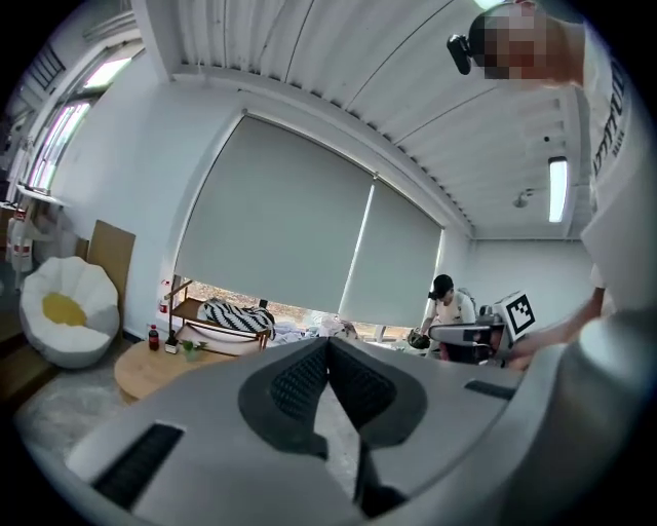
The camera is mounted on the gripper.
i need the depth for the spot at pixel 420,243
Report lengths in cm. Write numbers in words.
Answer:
Two hundred twenty-four centimetres
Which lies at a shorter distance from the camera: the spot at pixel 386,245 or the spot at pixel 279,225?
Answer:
The spot at pixel 279,225
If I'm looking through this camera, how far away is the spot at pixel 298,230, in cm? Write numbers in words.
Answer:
One hundred fifty-two centimetres
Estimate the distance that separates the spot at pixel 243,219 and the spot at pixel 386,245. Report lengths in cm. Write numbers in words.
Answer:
One hundred sixty-nine centimetres
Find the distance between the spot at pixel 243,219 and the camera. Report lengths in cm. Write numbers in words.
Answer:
One hundred thirty-two centimetres
